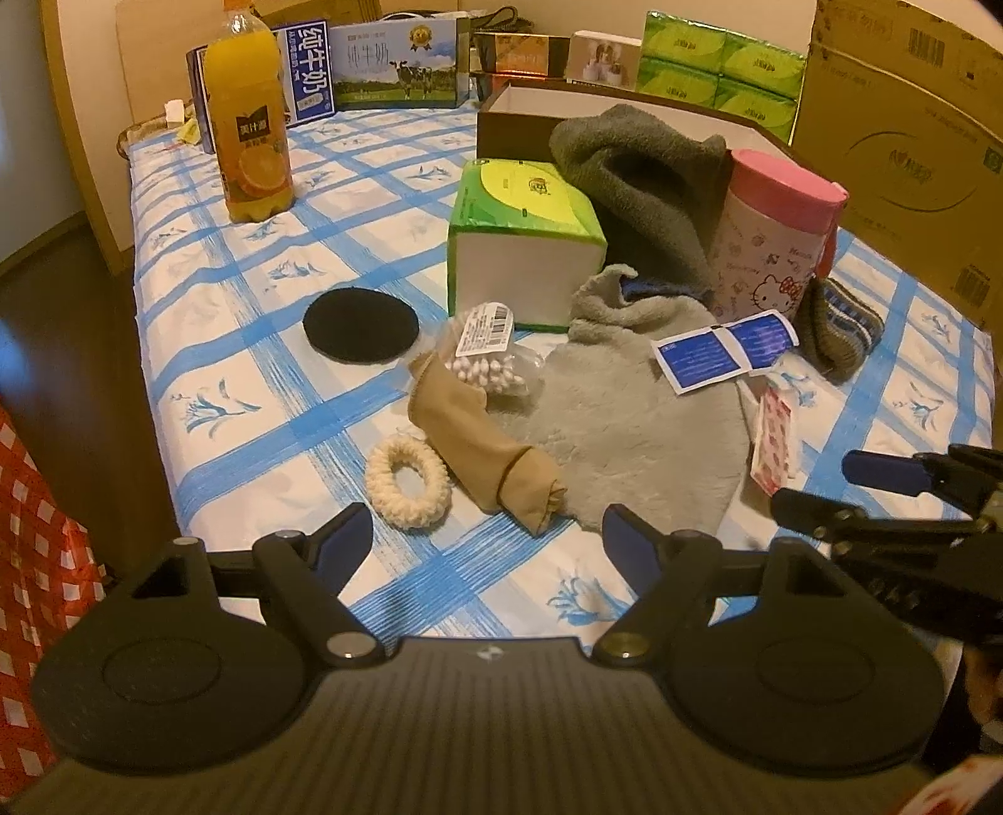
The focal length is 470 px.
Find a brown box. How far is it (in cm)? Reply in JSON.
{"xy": [502, 120], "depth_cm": 34.3}
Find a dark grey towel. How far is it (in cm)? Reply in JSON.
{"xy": [634, 182], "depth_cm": 30.4}
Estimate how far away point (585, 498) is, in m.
0.226
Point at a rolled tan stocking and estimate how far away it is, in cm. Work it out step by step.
Position in the image: (483, 449)
Endpoints: (413, 378), (552, 520)
Span in pixels = sqrt((552 - 413)^2 + (520 - 378)^2) = 199 px
Real span ≈ 9.3 cm
Depth = focal length * real span / span in pixels = 470 * 9.3 / 199 = 22.0 cm
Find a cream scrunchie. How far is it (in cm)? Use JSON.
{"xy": [408, 481], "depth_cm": 23.7}
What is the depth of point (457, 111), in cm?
80.3
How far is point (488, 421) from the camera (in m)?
0.223
